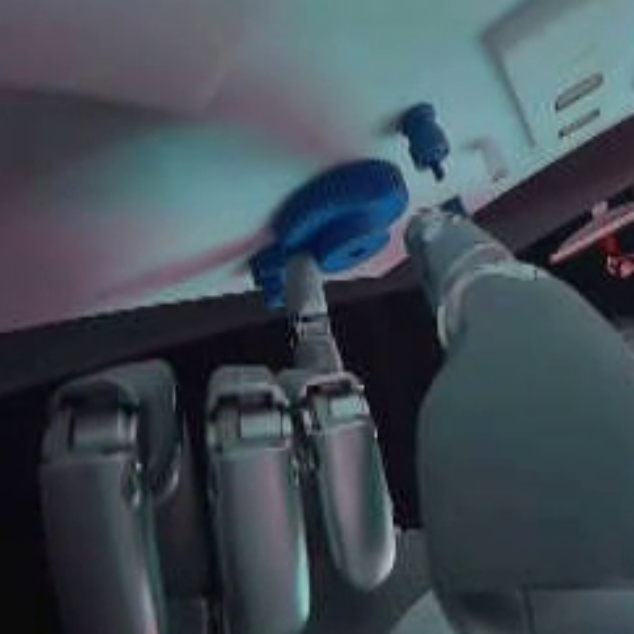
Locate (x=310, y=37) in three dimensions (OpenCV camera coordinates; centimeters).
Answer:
(-0.4, -4.9, 6.9)

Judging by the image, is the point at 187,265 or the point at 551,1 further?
the point at 187,265

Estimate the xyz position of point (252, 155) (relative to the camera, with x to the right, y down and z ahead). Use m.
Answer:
(-0.020, -0.038, 0.101)

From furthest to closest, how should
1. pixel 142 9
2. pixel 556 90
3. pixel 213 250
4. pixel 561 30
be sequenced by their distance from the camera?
1. pixel 213 250
2. pixel 556 90
3. pixel 561 30
4. pixel 142 9

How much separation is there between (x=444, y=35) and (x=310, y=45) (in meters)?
0.037

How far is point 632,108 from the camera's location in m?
0.146

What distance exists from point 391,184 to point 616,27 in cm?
9.5

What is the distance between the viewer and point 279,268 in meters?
0.160

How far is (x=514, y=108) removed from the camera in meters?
0.122

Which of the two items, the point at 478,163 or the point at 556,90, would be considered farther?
the point at 478,163

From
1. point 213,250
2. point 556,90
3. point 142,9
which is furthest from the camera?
point 213,250

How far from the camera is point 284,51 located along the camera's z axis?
7.1cm

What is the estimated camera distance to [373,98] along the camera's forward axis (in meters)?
0.096

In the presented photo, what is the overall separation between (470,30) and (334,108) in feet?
0.138

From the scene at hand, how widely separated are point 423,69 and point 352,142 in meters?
0.032

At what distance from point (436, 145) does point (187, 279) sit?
0.115 metres

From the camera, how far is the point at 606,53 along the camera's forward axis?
8.6 centimetres

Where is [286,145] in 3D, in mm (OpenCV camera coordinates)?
(-10, -41, 103)

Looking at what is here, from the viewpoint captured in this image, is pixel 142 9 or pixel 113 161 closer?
pixel 142 9

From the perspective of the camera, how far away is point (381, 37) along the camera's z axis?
75 mm

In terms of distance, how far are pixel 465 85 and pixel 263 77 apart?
2.70 inches

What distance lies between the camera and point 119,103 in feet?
0.215

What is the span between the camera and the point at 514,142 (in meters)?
0.154
